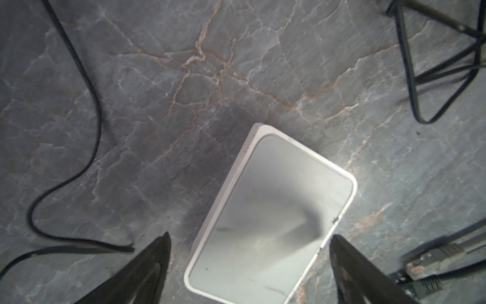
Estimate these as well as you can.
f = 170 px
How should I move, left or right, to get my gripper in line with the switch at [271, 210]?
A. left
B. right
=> B.
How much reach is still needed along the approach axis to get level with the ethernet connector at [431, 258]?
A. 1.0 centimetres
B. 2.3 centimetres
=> B.
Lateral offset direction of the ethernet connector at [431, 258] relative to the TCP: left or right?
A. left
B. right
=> B.
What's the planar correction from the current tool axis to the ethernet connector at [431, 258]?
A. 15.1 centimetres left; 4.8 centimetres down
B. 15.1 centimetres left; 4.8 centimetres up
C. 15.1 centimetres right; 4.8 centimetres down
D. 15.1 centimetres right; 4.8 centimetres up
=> C.
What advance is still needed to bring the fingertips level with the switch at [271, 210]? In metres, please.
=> 0.011 metres.
